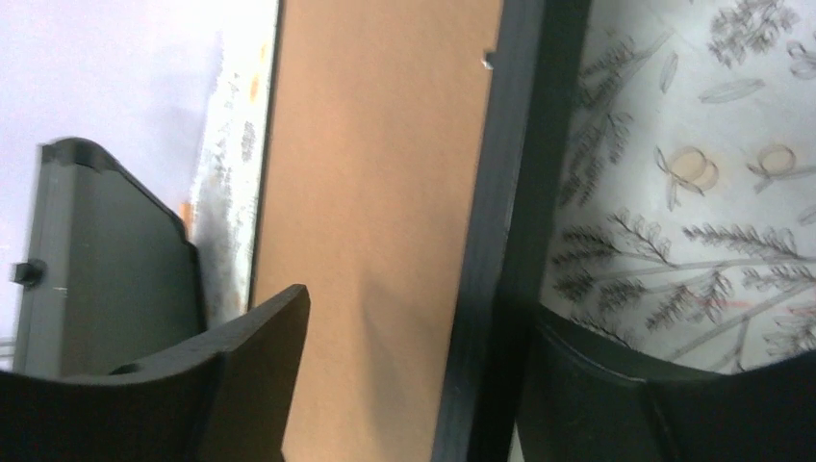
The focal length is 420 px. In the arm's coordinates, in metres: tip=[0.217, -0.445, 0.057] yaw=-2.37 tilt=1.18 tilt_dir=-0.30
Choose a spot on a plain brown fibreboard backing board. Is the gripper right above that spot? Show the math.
Plain brown fibreboard backing board: at (383, 81)
Where the gripper would land: (490, 283)
Offset right in the image ~ -0.059 m
Offset up in the image ~ 0.108 m
Image right, in the arm's axes = (cos(yaw), sin(yaw)) = (cos(-2.37), sin(-2.37)) = (-0.717, -0.697)
Image up, in the arm's axes = (-sin(yaw), cos(yaw)) = (0.697, -0.717)
Move = offset right * image right + offset up * image up = -0.059 * (-0.717, -0.697) + 0.108 * (0.697, -0.717) = (0.118, -0.036) m
Target = tip + move = (0.217, -0.445) + (0.118, -0.036) = (0.335, -0.481) m
Distance to move = sqrt(0.118**2 + (-0.036)**2) = 0.123 m
Lined up (within 0.02 m)? 0.123 >= 0.02, so no
